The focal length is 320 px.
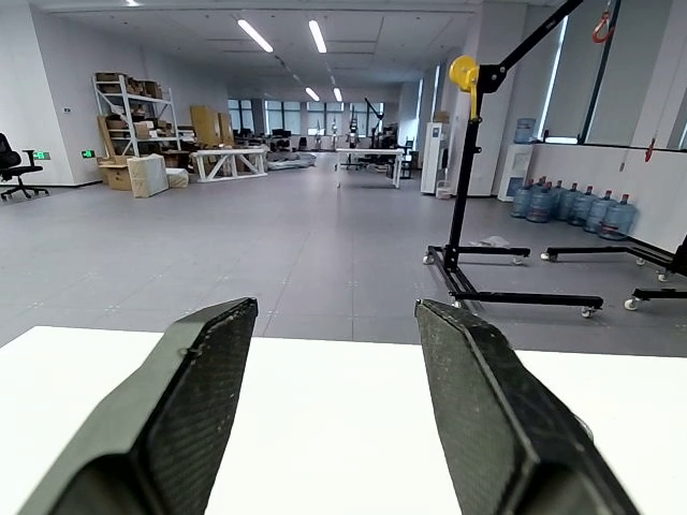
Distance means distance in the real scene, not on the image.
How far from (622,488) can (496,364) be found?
0.026m

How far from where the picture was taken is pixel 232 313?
0.081 meters

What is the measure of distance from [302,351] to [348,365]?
68 millimetres

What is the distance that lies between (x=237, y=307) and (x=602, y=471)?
81mm

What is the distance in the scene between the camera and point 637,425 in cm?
34.2

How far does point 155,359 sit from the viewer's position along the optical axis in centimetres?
6.1

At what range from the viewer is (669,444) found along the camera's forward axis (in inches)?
12.56

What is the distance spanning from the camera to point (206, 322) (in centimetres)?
7.1

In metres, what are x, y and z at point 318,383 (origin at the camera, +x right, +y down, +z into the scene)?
(-0.030, 0.123, 0.389)

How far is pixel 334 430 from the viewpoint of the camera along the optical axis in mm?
331

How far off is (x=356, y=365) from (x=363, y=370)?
0.014 metres

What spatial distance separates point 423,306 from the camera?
3.82 inches

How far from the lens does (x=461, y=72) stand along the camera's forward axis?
1.847m

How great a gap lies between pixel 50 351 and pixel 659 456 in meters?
0.710

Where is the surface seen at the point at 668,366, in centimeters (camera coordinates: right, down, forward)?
(43.3, 11.3, 43.0)

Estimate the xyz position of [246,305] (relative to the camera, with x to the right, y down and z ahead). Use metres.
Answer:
(-0.027, 0.007, 0.091)

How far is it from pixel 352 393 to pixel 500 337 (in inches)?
13.01

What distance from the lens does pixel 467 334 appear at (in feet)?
0.228
